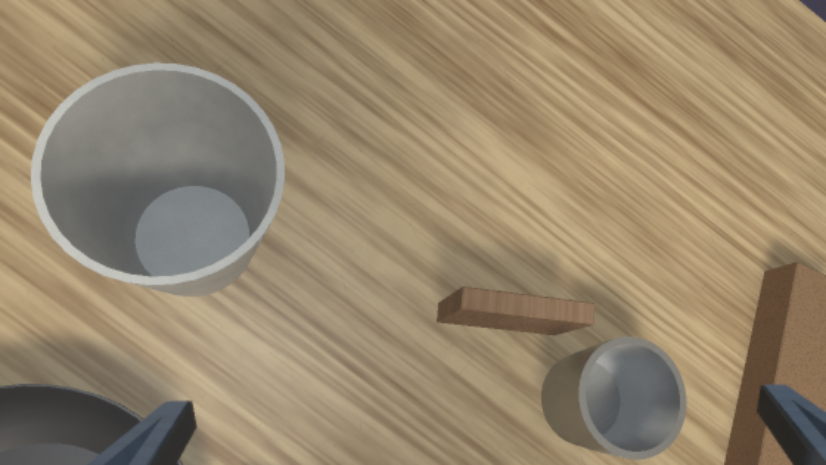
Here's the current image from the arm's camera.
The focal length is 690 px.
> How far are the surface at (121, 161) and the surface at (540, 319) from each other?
20.6 cm
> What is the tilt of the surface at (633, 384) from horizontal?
86 degrees
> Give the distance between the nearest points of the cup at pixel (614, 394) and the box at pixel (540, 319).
1.0 cm
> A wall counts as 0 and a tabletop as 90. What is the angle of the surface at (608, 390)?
89 degrees
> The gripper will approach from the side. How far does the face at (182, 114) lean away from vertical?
7 degrees
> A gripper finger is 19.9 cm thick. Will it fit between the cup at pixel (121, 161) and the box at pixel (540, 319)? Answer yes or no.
no
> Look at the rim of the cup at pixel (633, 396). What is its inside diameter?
5.0 cm
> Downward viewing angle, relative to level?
72 degrees
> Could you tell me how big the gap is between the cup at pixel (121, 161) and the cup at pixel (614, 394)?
16.0 cm
